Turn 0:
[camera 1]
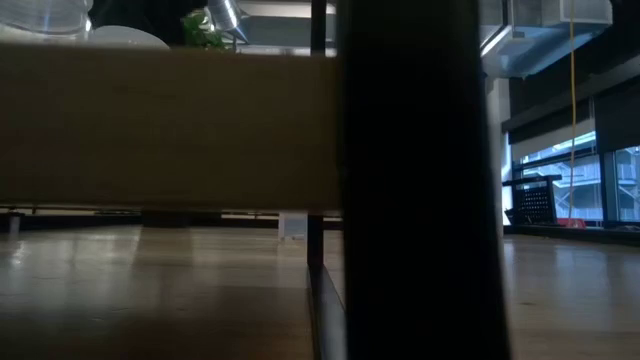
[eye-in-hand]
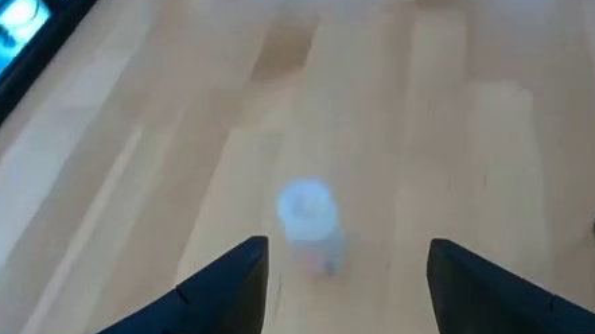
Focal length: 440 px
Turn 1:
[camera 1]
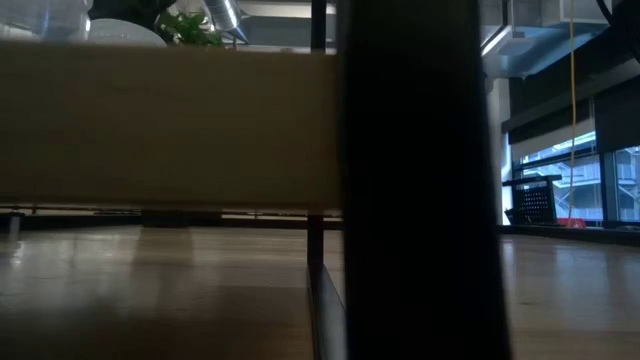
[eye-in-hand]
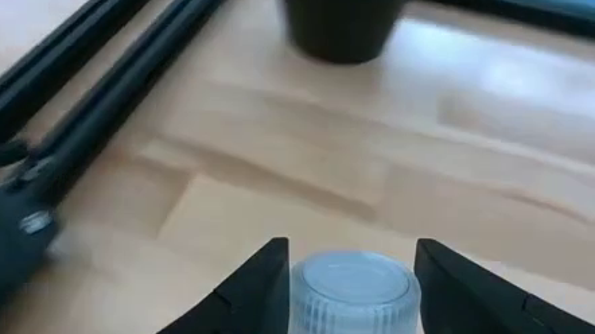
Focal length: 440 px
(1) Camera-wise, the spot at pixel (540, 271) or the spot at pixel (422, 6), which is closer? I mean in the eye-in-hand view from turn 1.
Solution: the spot at pixel (540, 271)
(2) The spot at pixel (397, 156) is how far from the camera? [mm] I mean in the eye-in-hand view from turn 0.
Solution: roughly 320 mm
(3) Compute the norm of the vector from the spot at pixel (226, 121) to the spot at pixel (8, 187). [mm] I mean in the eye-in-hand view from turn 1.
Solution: roughly 126 mm
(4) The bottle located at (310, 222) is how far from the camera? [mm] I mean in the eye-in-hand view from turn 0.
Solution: roughly 247 mm
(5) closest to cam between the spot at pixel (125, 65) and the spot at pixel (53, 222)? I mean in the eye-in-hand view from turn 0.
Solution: the spot at pixel (53, 222)
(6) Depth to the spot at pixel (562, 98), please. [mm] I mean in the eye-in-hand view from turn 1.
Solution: roughly 321 mm
